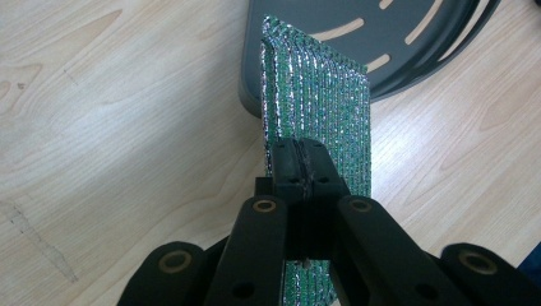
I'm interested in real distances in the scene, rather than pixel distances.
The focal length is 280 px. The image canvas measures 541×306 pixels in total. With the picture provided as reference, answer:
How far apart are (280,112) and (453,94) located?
0.223 metres

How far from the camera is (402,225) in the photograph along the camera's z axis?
249mm

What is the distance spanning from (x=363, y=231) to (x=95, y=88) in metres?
0.227

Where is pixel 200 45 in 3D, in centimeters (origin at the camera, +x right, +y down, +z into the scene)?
(-5.7, -8.9, 22.7)

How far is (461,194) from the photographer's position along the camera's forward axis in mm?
260

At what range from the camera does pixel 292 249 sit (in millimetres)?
85

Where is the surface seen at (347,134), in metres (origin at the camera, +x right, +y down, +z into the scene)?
(0.048, -0.012, 0.174)

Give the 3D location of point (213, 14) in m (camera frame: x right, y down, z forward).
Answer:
(-0.047, -0.116, 0.230)

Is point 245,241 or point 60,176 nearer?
point 245,241

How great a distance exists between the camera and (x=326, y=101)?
16.0 cm

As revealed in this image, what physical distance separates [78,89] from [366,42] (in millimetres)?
243

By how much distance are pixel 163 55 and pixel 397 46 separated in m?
0.206

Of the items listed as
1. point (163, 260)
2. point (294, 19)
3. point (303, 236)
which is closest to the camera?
point (163, 260)

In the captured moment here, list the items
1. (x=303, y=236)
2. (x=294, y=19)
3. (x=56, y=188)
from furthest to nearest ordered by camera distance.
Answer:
(x=294, y=19)
(x=56, y=188)
(x=303, y=236)

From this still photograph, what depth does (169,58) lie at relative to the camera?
22.3 centimetres

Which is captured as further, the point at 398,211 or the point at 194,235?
the point at 398,211

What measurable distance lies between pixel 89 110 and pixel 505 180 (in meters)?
0.378

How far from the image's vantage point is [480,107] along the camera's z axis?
267 millimetres

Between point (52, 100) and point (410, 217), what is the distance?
31.1cm

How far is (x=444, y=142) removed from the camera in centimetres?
25.9

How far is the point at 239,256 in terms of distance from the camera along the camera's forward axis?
0.056m

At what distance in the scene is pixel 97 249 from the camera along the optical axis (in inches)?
8.24

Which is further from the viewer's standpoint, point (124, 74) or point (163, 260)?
point (124, 74)
